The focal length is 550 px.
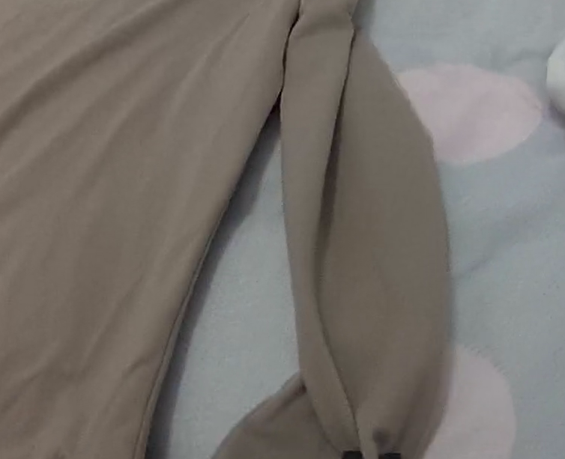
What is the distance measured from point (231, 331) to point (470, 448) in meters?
0.09

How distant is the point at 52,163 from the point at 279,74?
12.0 cm

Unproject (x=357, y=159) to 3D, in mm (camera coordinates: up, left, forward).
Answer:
(28, -29, 223)

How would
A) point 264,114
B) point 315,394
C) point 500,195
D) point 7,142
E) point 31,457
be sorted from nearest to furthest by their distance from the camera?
1. point 315,394
2. point 31,457
3. point 500,195
4. point 264,114
5. point 7,142

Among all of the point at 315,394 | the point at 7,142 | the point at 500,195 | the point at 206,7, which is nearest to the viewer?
the point at 315,394

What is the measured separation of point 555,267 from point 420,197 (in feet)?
0.19

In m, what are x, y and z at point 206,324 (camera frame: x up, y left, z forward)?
(-0.034, 0.028, 0.204)

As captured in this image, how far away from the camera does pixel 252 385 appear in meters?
0.19

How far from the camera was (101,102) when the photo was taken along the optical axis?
29.1 centimetres

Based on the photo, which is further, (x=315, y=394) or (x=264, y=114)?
(x=264, y=114)

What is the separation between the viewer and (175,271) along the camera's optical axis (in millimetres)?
218

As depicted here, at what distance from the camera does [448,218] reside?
0.21 m

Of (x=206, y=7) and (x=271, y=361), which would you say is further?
(x=206, y=7)

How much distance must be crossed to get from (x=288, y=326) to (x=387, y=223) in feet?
0.17

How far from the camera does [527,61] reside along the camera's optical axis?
0.863 ft

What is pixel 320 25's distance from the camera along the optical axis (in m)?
0.27

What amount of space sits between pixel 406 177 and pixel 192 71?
0.14m

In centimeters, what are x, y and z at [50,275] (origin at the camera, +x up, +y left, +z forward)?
(-1.6, 9.9, 22.5)

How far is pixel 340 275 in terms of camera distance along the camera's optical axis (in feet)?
0.62

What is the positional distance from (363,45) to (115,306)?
0.17 m

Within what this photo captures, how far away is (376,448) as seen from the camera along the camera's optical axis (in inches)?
5.70

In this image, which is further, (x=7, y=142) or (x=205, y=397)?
(x=7, y=142)

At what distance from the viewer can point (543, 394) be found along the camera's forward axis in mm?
167
